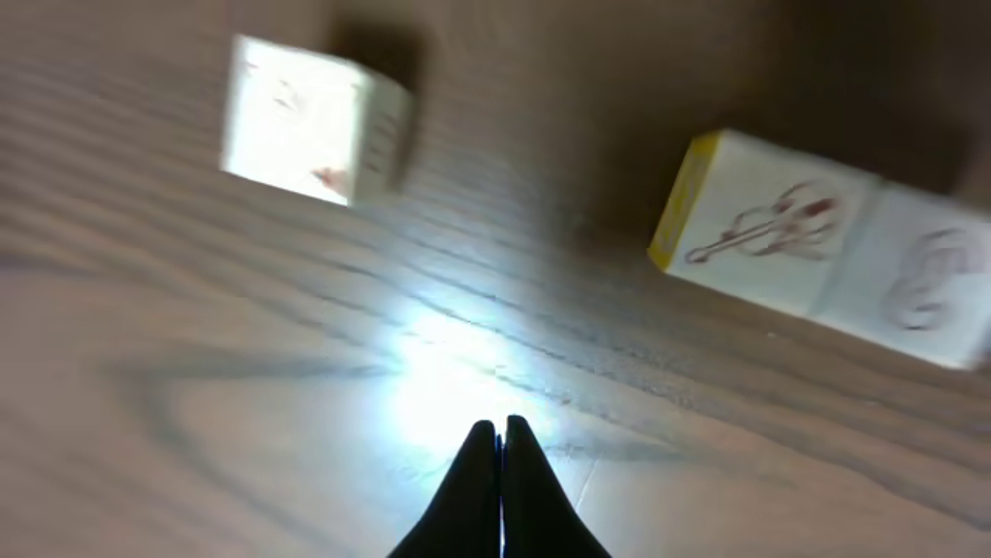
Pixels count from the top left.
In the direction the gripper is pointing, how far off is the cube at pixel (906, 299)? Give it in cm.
1.6 cm
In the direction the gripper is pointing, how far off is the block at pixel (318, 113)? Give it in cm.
4.6 cm
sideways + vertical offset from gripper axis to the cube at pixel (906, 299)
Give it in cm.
Right: 8.2 cm and up: 2.6 cm
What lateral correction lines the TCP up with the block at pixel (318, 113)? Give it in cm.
Left: 3.9 cm
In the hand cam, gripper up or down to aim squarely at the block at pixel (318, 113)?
Up
